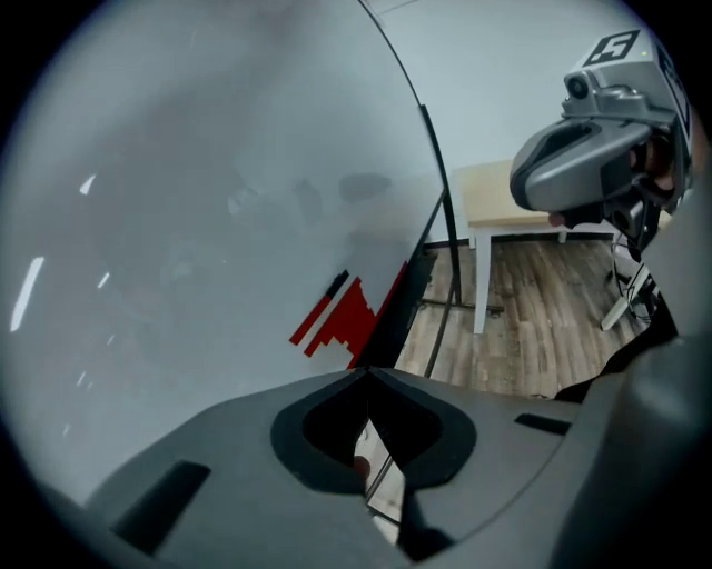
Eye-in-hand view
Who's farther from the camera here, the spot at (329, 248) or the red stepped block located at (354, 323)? The red stepped block located at (354, 323).
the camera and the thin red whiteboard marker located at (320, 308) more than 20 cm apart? No.
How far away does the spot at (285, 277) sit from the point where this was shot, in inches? 5.2 in.
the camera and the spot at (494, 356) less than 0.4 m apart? No.
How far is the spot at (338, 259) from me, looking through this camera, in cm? 17.8 cm.
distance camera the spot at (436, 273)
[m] 1.299 m.
